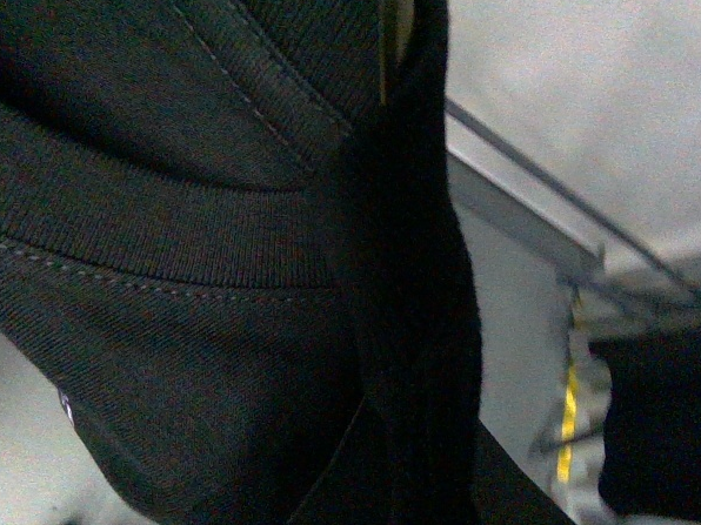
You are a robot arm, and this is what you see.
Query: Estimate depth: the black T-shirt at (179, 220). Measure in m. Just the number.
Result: 0.091
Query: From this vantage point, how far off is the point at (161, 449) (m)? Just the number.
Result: 0.093
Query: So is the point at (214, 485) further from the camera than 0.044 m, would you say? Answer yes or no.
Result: yes
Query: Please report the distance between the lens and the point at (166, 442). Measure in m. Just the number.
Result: 0.093
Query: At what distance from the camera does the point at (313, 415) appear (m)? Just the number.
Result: 0.095
